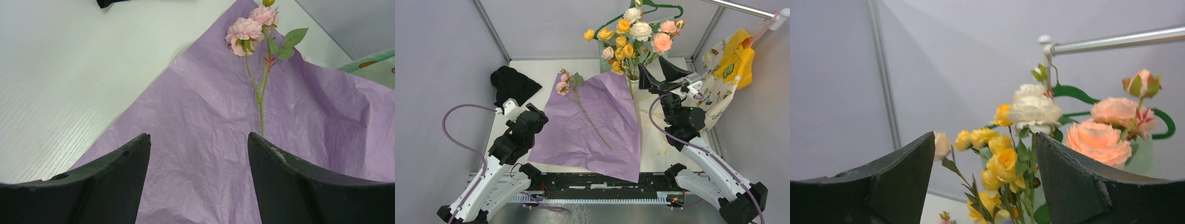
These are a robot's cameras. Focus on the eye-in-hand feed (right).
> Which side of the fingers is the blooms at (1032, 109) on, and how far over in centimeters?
6.2 cm right
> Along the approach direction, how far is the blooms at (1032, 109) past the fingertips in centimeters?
8.9 cm
